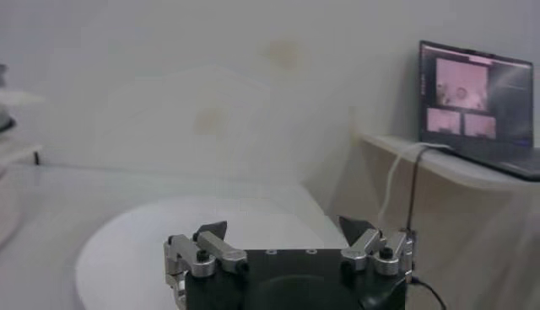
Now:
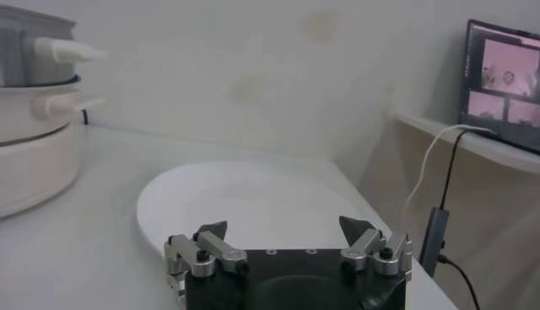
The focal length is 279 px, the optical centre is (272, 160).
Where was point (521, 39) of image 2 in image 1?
[469, 56]
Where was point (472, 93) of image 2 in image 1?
[429, 109]
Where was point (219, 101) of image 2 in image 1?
[181, 132]
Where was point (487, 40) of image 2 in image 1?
[438, 59]
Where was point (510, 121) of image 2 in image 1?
[468, 135]
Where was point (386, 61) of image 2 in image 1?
[345, 83]
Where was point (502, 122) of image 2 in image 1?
[460, 136]
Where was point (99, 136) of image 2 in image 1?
[50, 177]
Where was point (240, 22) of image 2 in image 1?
[196, 52]
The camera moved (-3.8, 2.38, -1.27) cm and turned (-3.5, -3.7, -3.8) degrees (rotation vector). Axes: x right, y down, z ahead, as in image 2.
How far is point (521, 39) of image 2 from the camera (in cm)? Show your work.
Match in image 1: (469, 56)
Lens distortion: small
With the camera's turn undone = (469, 56) rotated by (3.5, 3.7, 3.8) degrees = (510, 45)
Disparity in x = 510 - 521 = -11 px
Pixels from centre = 510 - 272 = 238 px
Depth = (focal length * move right - pixels from centre * move ahead) / disparity = (279 * (-3.8) - 238 * (-1.27)) / (-11) = (-1060.2 - (-302.26)) / (-11) = -757.94 / (-11) = 68.9 cm
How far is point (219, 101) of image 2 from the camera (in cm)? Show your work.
Match in image 1: (181, 132)
Lens distortion: small
With the camera's turn undone = (181, 132) rotated by (3.5, 3.7, 3.8) degrees = (202, 110)
Disparity in x = 202 - 219 = -17 px
Pixels from centre = 202 - 272 = -70 px
Depth = (focal length * move right - pixels from centre * move ahead) / disparity = (279 * (-3.8) - (-70) * (-1.27)) / (-17) = (-1060.2 - 88.9) / (-17) = -1149.1 / (-17) = 67.6 cm
